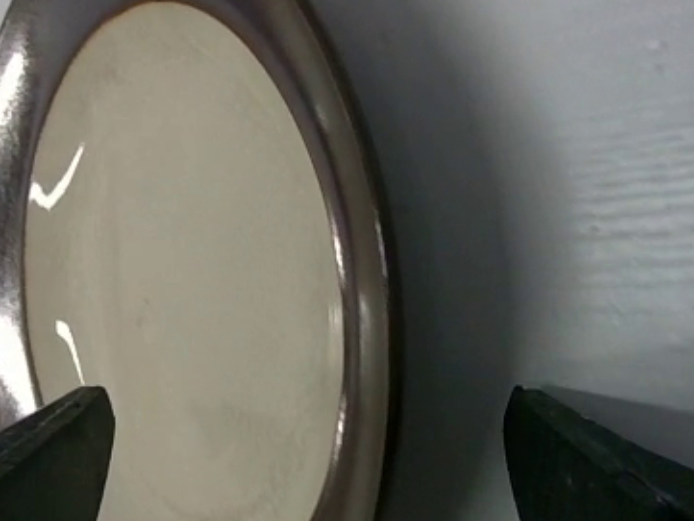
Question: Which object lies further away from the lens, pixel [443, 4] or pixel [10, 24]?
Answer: pixel [10, 24]

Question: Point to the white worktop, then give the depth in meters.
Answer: [658, 129], 0.130 m

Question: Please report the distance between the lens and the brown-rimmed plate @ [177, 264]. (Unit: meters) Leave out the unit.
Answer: 0.210

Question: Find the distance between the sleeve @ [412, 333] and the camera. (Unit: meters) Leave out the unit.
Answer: Can't see any sleeve.

